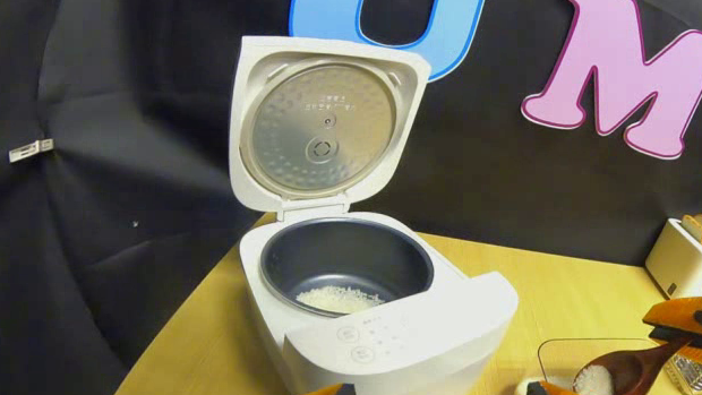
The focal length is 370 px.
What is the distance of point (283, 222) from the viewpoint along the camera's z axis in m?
0.494

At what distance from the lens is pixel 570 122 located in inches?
20.42

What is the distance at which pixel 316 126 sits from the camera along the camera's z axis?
1.448 feet

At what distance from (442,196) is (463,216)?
7.2 centimetres

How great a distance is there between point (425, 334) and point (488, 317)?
66mm

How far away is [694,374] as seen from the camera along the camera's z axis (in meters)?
0.311

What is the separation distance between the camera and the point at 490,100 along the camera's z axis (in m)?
0.535

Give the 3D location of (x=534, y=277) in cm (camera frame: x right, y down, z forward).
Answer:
(36.6, 18.3, 64.4)

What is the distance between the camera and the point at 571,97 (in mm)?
492

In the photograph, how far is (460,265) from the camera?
2.205 ft

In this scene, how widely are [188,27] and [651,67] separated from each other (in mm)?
793

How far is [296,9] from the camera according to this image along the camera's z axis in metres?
0.501

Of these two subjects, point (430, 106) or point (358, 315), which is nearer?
point (358, 315)

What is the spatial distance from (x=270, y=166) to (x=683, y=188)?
77.8 centimetres

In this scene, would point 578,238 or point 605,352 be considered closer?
point 605,352

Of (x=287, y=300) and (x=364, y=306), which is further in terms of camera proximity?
(x=364, y=306)

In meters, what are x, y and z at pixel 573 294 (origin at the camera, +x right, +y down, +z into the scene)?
(0.431, 0.216, 0.590)

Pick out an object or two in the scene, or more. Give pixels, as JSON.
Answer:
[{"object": "spoon", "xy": [621, 374]}, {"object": "open cooker", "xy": [365, 310]}]
